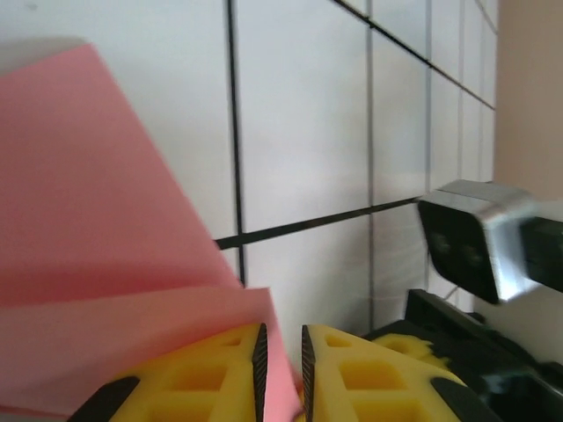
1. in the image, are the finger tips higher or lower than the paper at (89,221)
lower
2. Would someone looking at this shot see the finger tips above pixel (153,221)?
no
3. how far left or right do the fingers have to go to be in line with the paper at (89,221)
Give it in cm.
left: 4.6 centimeters
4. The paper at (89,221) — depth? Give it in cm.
about 8.0 centimeters
